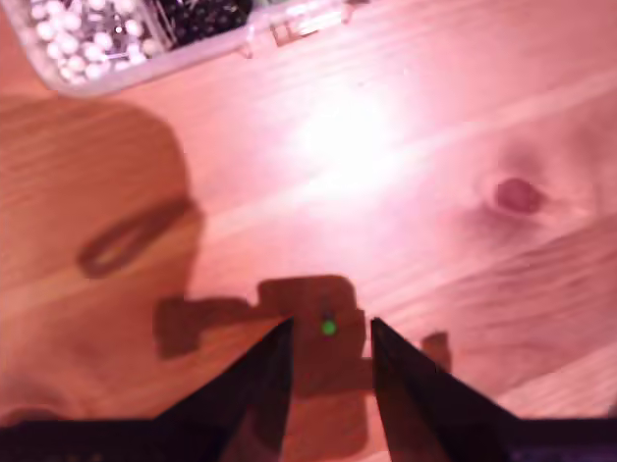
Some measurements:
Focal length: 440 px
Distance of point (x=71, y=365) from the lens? The camera is 12 centimetres from point (x=71, y=365).
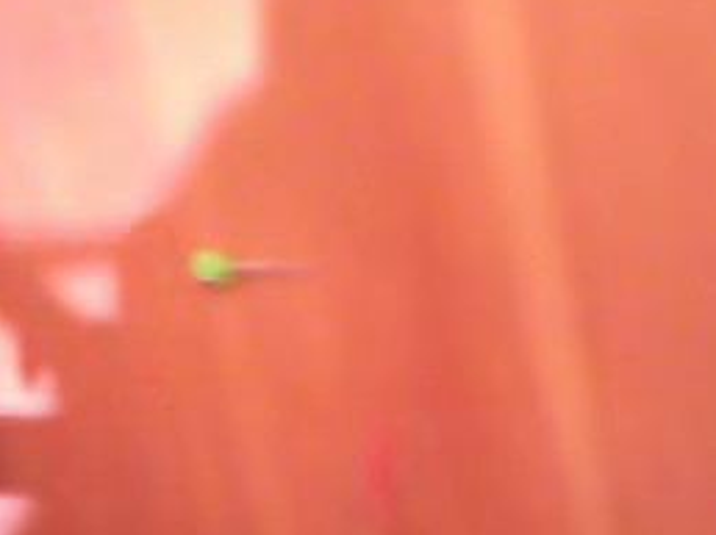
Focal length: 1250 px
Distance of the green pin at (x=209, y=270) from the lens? The camera is 16 centimetres from the green pin at (x=209, y=270).
